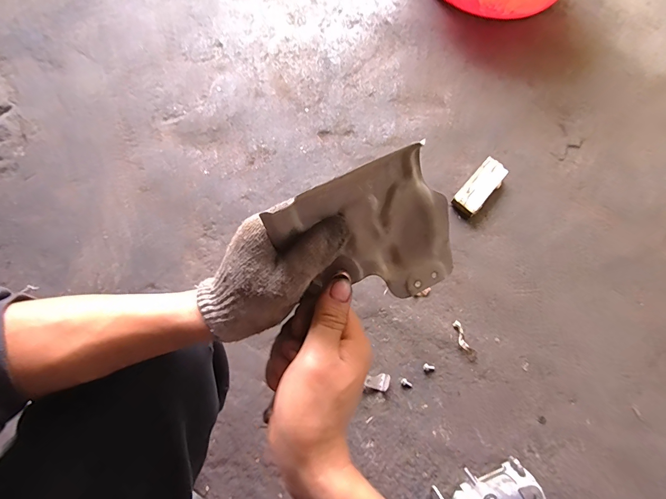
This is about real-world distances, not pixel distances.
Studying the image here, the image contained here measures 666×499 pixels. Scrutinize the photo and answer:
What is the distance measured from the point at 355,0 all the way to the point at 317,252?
1.107m

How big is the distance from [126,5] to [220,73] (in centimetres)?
39.2

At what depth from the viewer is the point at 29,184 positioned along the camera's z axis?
0.797m

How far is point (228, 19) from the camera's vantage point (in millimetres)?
979

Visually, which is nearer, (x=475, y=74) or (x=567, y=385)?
(x=567, y=385)

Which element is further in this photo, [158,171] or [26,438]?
[158,171]

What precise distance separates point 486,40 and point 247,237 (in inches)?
43.17

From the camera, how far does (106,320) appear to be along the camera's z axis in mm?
257

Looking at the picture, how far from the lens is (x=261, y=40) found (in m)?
0.965

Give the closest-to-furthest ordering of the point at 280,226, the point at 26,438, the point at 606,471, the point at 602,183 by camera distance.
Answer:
the point at 280,226, the point at 26,438, the point at 606,471, the point at 602,183

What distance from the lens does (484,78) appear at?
3.115ft

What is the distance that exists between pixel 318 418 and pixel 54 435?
11.75 inches

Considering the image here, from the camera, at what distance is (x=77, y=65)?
921 mm

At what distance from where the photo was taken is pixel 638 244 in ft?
2.556

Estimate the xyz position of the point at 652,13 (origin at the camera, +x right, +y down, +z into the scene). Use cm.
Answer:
(97.6, -72.1, 105.7)

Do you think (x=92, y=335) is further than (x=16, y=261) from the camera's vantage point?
No

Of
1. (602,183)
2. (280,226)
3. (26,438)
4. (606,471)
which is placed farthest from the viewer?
(602,183)

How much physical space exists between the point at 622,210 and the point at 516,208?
0.811 feet

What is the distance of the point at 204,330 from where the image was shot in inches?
10.10

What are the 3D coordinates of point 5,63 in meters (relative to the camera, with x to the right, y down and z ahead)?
(-0.867, -0.491, 0.916)

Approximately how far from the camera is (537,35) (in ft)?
3.298

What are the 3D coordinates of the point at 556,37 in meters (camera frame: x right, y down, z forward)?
(0.647, -0.612, 1.001)

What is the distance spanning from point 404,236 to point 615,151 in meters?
0.927
